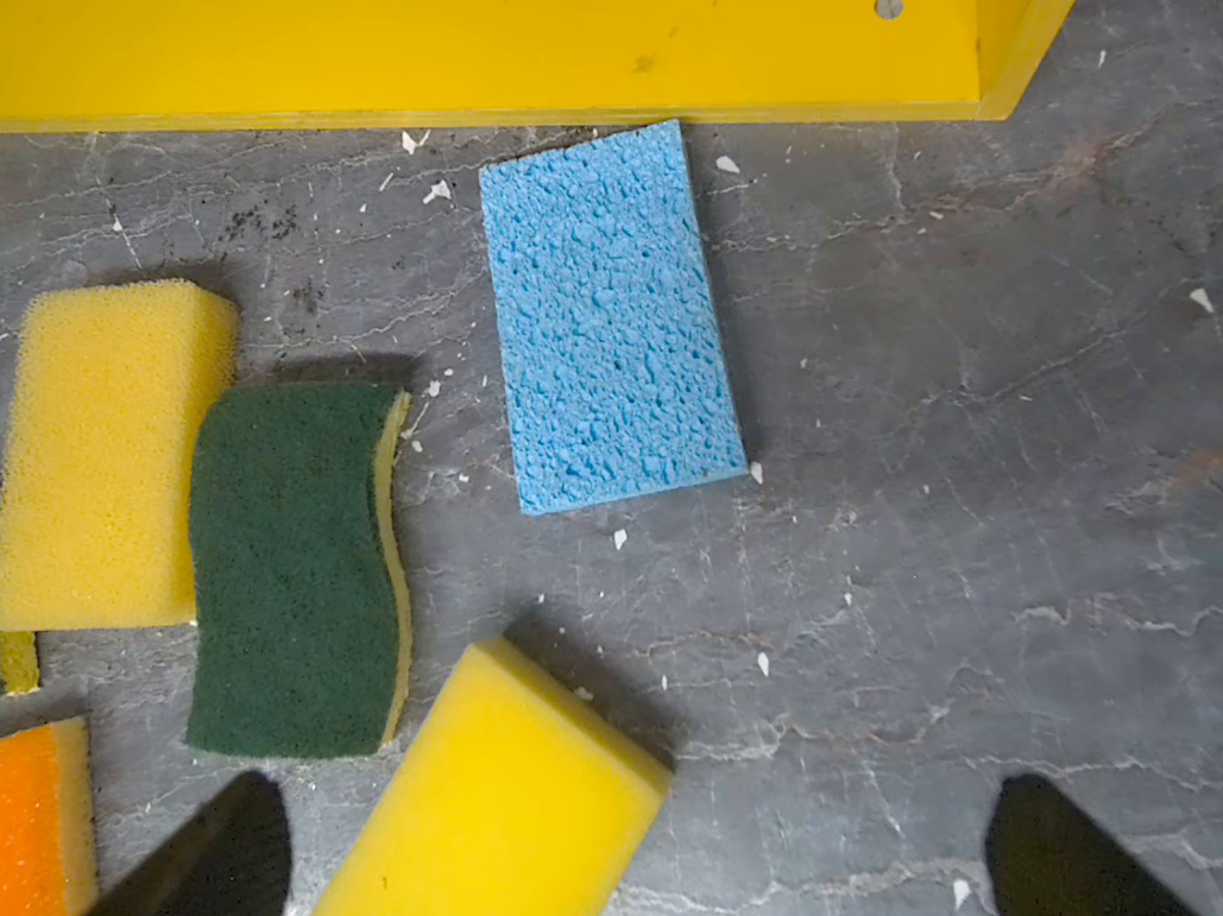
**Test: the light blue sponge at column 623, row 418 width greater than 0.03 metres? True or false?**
true

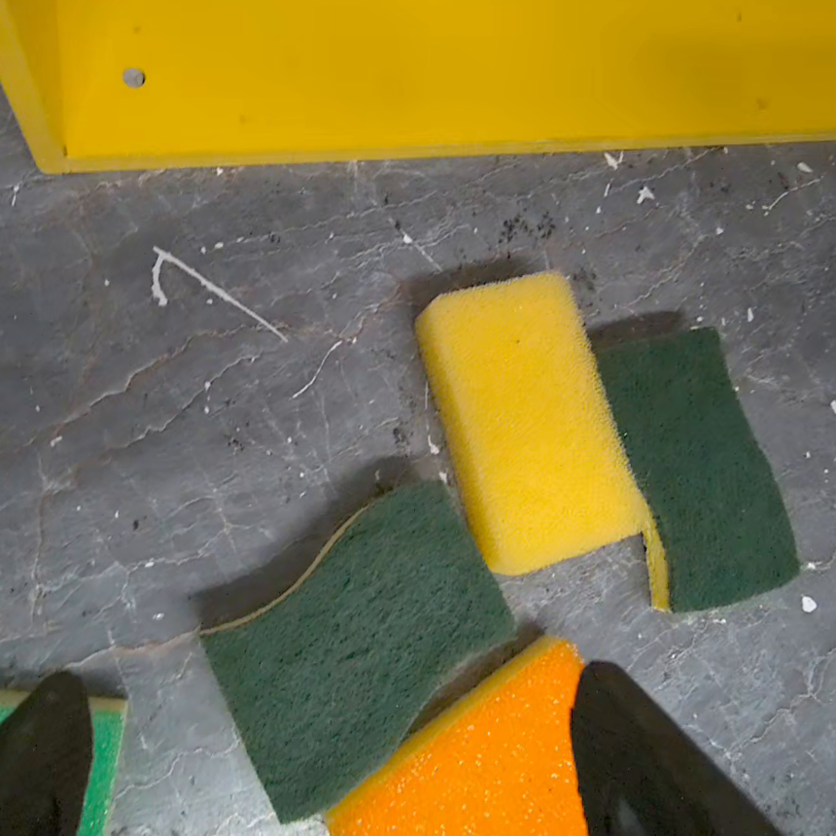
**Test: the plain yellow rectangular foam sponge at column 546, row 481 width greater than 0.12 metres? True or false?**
false

